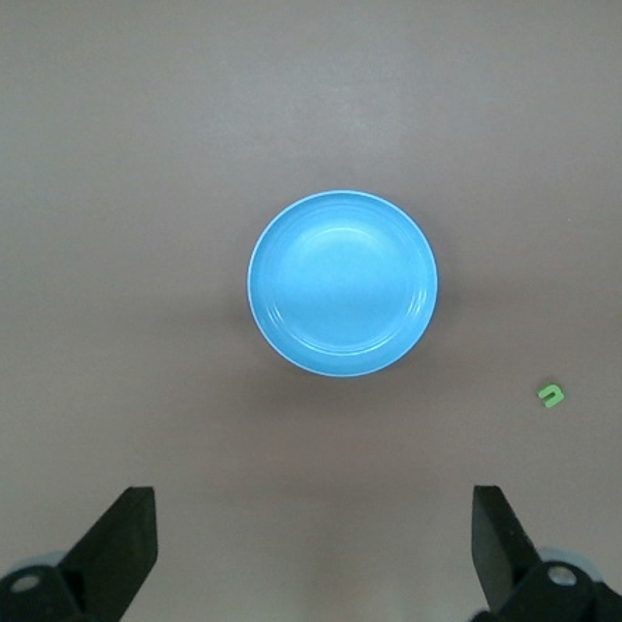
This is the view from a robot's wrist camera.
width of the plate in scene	0.20 m
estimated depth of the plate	0.58 m
